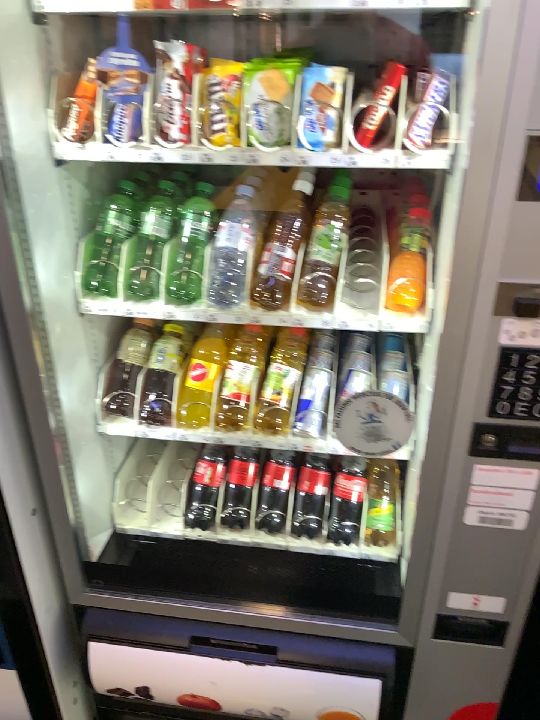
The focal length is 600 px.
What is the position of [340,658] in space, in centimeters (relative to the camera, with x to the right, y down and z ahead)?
(14, 58, 114)

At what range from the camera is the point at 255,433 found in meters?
1.22

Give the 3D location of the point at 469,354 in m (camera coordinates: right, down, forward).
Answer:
(0.28, 0.00, 0.85)

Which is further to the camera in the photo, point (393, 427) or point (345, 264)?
point (345, 264)

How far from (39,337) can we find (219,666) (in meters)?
0.71

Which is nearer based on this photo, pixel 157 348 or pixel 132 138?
pixel 132 138

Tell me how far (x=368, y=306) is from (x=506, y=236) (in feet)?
1.27

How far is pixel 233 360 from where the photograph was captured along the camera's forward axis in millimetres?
1237

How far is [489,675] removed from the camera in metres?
1.15

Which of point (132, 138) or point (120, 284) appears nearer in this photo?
point (132, 138)

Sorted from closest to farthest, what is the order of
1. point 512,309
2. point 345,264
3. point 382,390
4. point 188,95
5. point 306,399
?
point 512,309, point 188,95, point 382,390, point 306,399, point 345,264

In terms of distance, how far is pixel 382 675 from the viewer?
1123 millimetres

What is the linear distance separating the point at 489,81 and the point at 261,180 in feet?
2.46

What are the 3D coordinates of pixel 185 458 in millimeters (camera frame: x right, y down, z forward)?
(-202, 257, 1452)

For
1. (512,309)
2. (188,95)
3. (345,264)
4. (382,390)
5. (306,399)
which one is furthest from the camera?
(345,264)

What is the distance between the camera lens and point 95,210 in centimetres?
116

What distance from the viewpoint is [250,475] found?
132 cm

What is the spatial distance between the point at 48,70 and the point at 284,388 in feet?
2.27

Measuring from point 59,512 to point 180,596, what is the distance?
295mm

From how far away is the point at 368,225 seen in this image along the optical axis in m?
1.50

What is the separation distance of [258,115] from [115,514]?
0.90m

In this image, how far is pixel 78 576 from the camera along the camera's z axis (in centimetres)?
122

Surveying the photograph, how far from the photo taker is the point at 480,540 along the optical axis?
3.31ft
